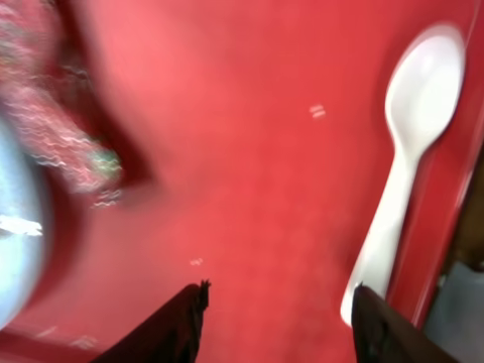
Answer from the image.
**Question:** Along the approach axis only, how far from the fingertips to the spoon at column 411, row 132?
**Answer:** 3.5 in

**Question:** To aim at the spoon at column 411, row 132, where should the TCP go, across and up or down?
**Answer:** Right 2.6 in, up 1.0 in

